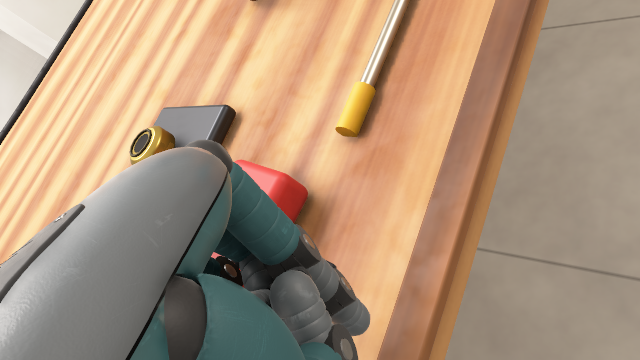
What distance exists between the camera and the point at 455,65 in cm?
33.4

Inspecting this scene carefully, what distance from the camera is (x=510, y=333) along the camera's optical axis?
3.078ft

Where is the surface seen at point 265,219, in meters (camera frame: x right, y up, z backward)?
(-0.017, -0.012, -0.151)

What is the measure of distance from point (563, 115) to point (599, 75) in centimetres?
11.7

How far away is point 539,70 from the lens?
3.839 feet

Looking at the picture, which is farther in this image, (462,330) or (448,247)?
(462,330)

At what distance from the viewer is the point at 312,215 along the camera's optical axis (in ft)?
1.156

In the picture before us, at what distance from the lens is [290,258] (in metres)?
0.161

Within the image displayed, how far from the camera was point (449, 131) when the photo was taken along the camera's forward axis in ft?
1.021

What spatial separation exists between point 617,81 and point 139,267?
46.80 inches

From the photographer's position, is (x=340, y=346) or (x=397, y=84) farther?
(x=397, y=84)

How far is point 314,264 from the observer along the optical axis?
0.165 m

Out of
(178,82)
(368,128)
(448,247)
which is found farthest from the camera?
(178,82)

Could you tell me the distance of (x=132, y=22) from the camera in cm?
83.6

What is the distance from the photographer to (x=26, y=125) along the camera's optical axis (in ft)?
3.123

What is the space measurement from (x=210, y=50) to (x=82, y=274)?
21.41 inches

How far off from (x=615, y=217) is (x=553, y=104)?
1.019 ft

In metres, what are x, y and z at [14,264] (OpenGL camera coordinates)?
(-0.057, -0.016, -0.089)

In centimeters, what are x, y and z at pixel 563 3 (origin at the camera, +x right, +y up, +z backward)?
(61.9, 44.9, -121.7)

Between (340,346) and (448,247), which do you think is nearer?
(340,346)

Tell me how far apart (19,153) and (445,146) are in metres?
0.867

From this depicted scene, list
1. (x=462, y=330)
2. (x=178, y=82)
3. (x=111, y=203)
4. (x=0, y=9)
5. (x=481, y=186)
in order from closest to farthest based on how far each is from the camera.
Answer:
(x=111, y=203), (x=481, y=186), (x=178, y=82), (x=462, y=330), (x=0, y=9)

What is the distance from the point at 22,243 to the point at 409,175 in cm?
60.8
